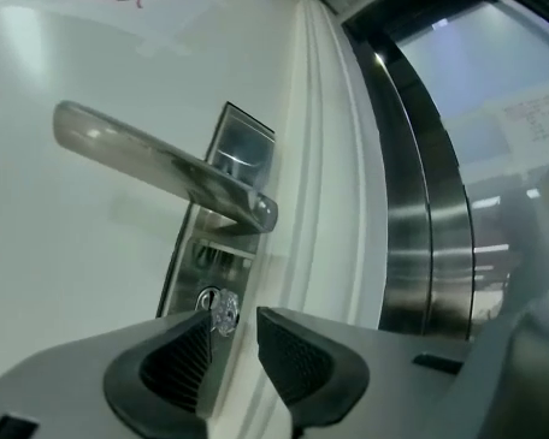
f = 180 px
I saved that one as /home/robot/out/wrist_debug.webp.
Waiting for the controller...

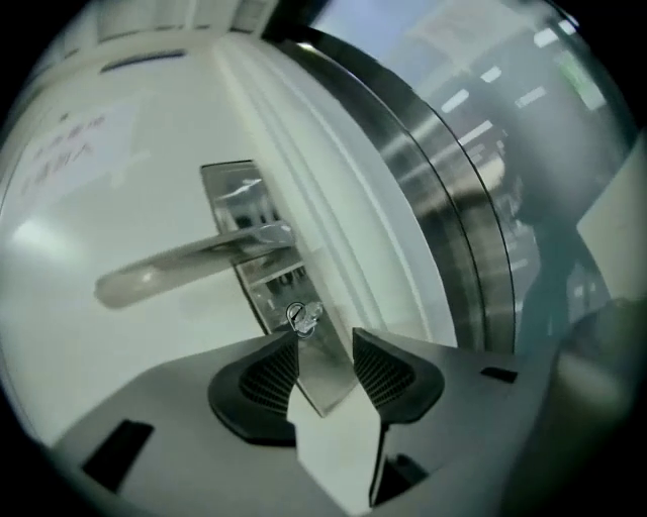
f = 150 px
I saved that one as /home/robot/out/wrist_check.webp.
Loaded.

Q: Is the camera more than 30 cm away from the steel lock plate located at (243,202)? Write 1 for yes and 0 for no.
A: 0
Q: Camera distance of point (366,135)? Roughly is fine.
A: It's roughly 34 cm from the lens.
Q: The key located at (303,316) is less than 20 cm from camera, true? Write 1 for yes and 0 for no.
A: 1
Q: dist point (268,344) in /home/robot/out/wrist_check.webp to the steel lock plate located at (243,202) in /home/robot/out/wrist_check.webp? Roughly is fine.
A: That's roughly 14 cm.
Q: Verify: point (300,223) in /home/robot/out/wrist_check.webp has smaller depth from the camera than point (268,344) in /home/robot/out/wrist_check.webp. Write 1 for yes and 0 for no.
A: 0
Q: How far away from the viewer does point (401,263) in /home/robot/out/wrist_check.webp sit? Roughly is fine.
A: 19 cm.
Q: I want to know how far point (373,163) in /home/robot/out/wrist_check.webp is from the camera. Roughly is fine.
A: About 29 cm from the camera.
